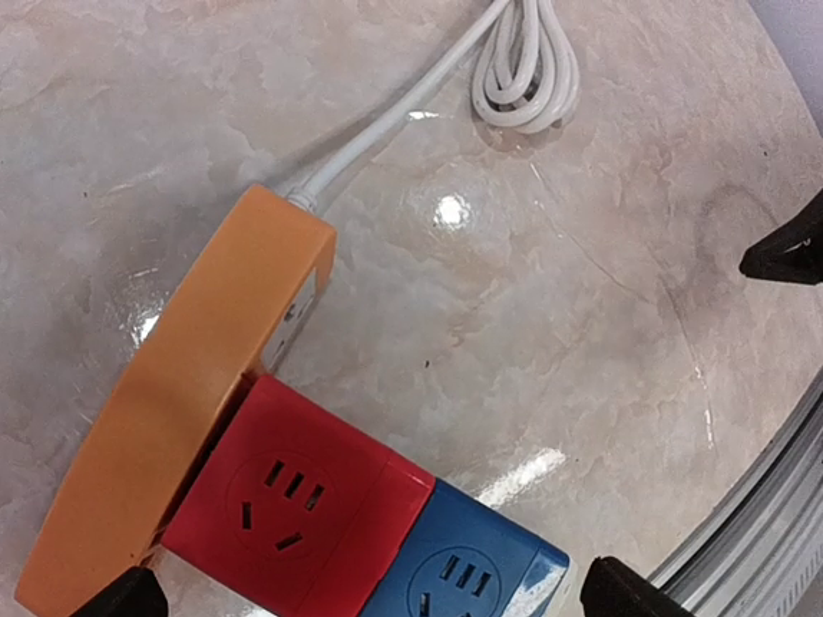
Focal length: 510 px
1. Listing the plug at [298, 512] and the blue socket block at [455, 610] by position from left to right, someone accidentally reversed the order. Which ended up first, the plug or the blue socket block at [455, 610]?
the blue socket block
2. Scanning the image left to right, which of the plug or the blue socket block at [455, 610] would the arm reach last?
the blue socket block
